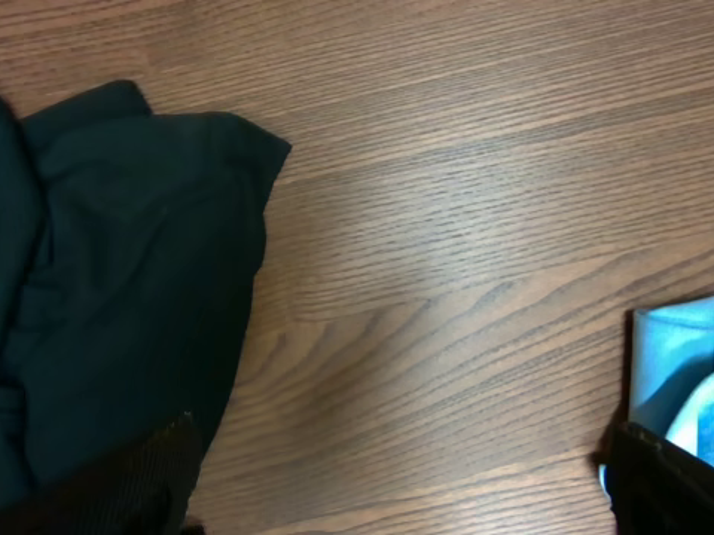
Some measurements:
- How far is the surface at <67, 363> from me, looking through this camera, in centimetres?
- 29.7 centimetres.
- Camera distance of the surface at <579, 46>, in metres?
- I'd estimate 0.292 metres.
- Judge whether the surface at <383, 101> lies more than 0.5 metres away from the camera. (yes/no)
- No
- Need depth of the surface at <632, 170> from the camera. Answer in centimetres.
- Its depth is about 29.4 centimetres.
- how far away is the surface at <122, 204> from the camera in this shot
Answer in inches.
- Approximately 11.6 inches.
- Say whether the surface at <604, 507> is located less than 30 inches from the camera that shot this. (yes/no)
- Yes
